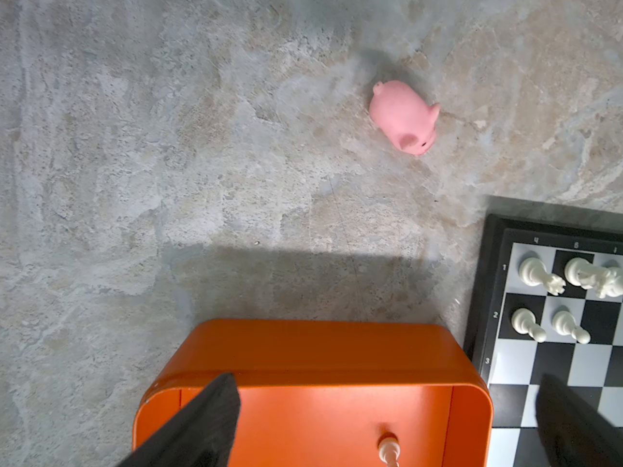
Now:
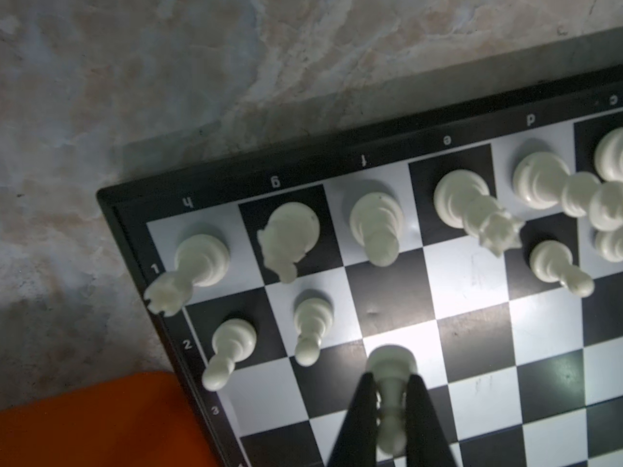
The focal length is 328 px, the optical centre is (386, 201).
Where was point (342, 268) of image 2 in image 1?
[584, 300]
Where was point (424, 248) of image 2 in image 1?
[622, 303]
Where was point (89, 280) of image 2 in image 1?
[440, 258]
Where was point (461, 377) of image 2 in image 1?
[610, 385]
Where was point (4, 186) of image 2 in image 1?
[432, 193]
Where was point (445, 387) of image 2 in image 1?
[601, 388]
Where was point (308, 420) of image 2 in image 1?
[527, 385]
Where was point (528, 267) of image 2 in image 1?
out of view
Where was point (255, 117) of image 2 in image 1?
[559, 207]
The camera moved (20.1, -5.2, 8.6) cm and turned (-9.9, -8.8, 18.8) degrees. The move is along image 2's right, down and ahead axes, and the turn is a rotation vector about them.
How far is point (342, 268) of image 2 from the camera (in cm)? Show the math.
Same point in image 1: (584, 300)
Lens distortion: small, but non-square pixels can throw off triangulation
Depth by eye ≈ 12.7 cm
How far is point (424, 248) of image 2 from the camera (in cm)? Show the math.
Same point in image 1: (622, 303)
Lens distortion: small, but non-square pixels can throw off triangulation
Depth by eye ≈ 12.8 cm
